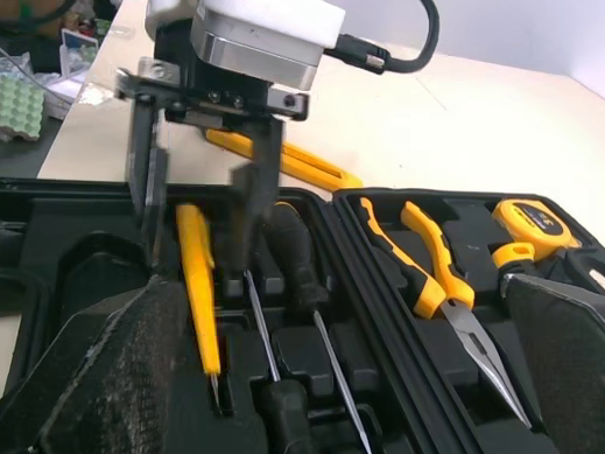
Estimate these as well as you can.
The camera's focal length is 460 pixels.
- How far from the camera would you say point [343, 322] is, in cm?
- 21.6 cm
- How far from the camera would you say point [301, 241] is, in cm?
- 24.8 cm
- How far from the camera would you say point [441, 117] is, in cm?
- 53.0 cm
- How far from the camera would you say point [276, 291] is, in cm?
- 23.0 cm
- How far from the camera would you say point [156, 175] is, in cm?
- 21.0 cm
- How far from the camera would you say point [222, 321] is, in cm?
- 21.8 cm
